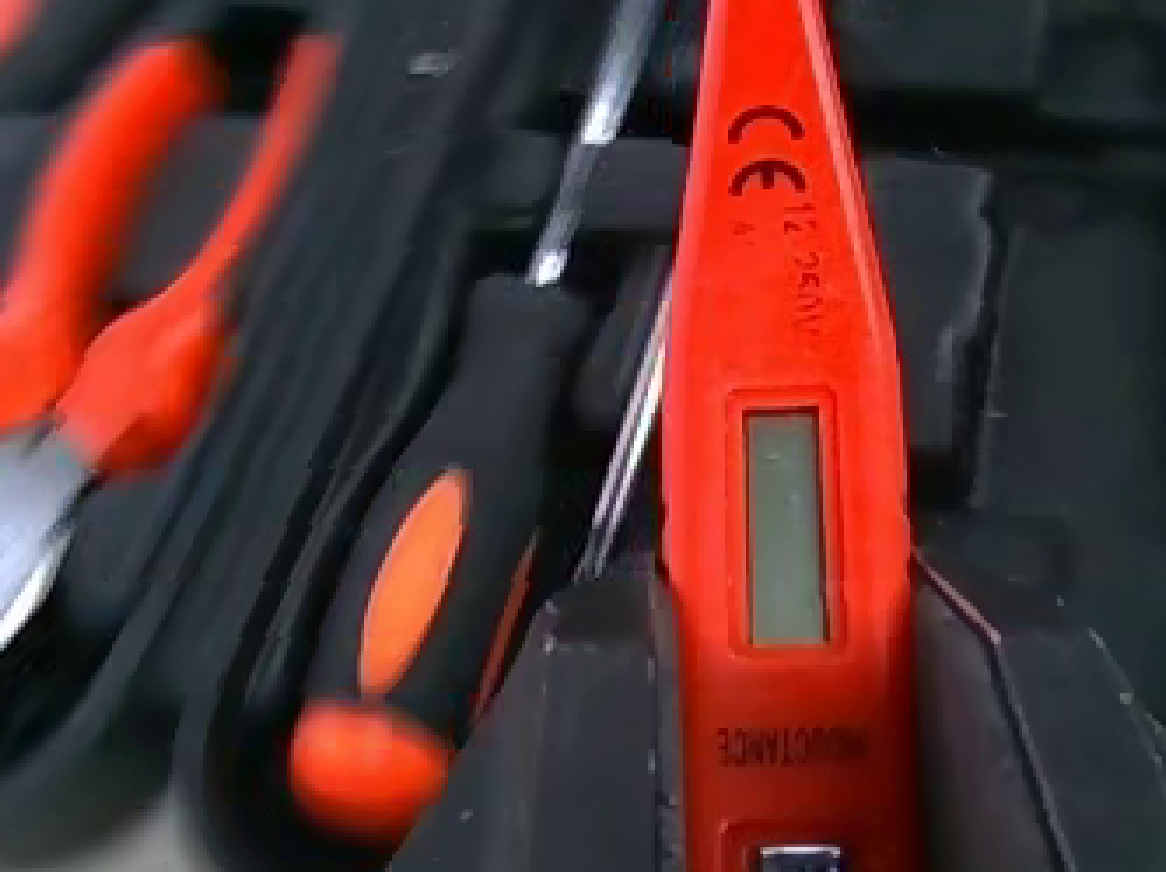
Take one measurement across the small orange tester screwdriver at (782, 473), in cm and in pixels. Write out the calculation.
Real span ≈ 1.6 cm
Edge pixels: (663, 479), (905, 468)
Span in pixels = √((905 - 663)² + (479 - 468)²) = 242 px
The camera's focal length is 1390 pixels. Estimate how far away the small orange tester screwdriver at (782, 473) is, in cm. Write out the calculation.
Distance from the camera = focal length · real span / span in pixels = 1390 · 1.6 / 242 = 9.2 cm
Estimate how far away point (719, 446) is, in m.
0.093
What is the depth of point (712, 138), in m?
0.101
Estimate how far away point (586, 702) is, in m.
0.076
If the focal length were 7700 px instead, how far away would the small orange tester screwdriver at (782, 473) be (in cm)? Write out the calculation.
Distance from the camera = focal length · real span / span in pixels = 7700 · 1.6 / 242 = 50.9 cm
